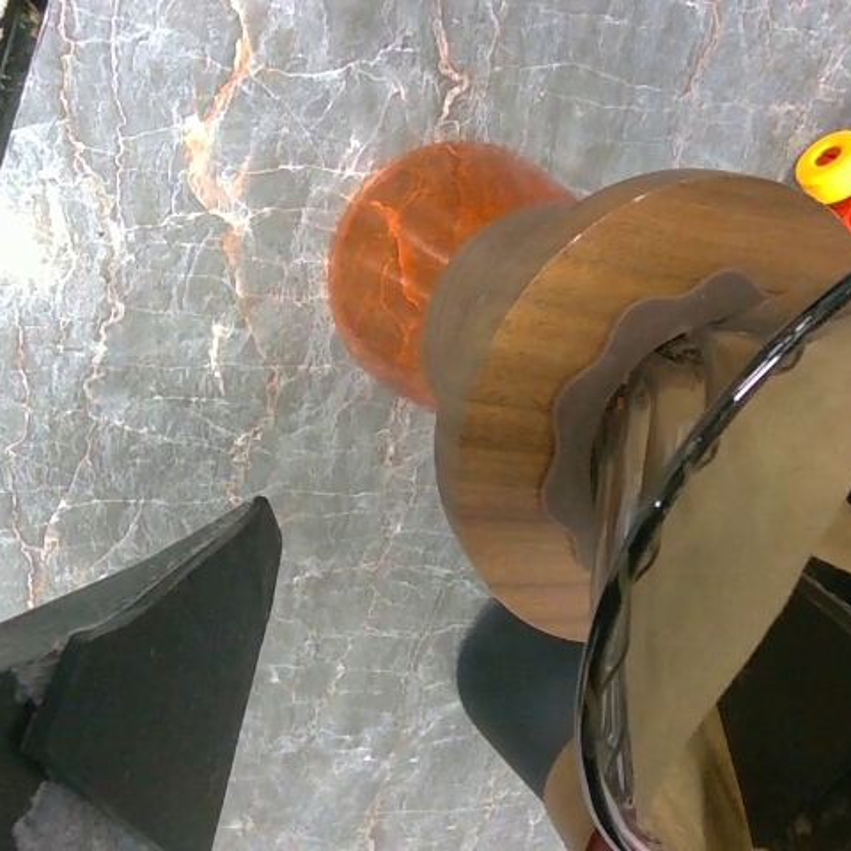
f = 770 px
the collar at pixel column 573, row 355 horizontal side vs hand: right
gap fingertips the filter at pixel column 804, row 445: 82 mm
forward distance from the fingertips along the gripper's axis to the collar at pixel column 573, row 355: 13 mm
